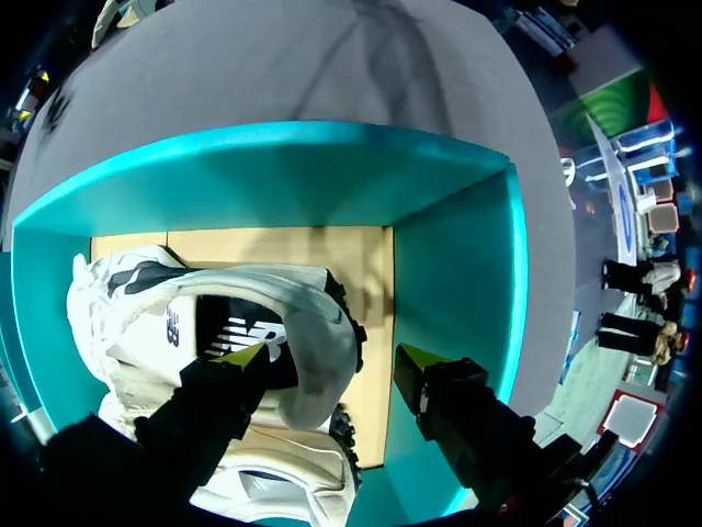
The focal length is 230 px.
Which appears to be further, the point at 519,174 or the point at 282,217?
the point at 519,174

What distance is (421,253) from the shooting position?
0.486 ft

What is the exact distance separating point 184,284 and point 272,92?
21.6 cm

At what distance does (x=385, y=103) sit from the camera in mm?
208

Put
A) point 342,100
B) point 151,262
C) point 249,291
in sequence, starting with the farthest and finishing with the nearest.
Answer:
point 342,100, point 151,262, point 249,291

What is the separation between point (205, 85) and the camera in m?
0.181

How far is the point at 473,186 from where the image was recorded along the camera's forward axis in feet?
0.294

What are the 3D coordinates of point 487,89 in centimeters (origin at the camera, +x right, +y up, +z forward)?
(22.5, 26.9, 23.1)

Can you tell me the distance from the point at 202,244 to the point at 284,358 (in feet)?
0.410

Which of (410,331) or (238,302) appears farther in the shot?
(410,331)

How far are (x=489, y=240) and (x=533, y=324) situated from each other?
0.275 m

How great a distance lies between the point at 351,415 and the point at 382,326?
0.098m

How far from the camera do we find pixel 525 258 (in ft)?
0.227

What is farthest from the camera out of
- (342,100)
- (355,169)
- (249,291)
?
(342,100)

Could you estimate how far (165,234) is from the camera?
0.172 metres

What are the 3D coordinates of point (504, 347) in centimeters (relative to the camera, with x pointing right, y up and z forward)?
(6.4, -3.4, 7.2)

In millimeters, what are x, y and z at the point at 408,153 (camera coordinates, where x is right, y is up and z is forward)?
(21, 35, 66)

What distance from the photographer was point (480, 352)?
0.283 feet

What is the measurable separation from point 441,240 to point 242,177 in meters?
0.106

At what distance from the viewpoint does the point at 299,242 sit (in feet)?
0.625

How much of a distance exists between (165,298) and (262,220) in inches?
3.47

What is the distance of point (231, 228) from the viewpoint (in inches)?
7.21

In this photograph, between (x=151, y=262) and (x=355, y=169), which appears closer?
(x=355, y=169)
